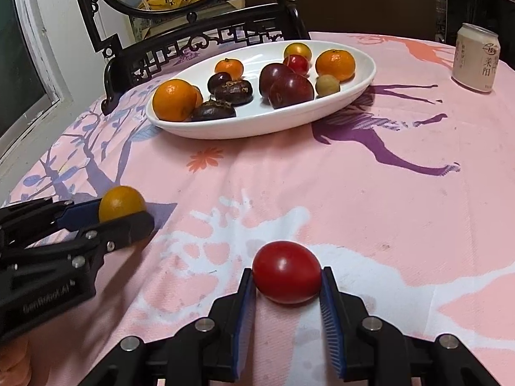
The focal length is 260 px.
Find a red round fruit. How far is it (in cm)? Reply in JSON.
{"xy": [286, 277], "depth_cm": 10.9}
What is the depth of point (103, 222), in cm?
12.1
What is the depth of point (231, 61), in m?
0.287
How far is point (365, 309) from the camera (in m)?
0.087
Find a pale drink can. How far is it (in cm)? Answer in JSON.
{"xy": [476, 57], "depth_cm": 22.0}
